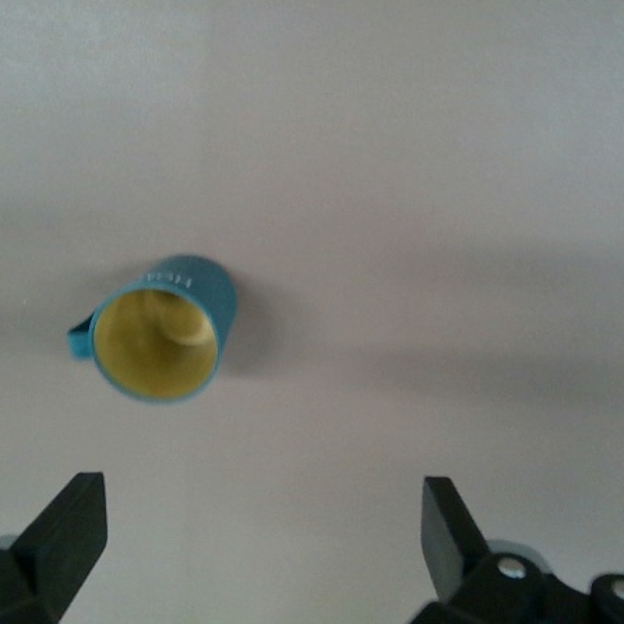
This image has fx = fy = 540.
### For alignment with the cup at pixel (154, 338), what lateral step should the arm take?
10.2cm to the left

### What forward advance puts the fingertips level with the cup at pixel (154, 338)?
about 25.2cm

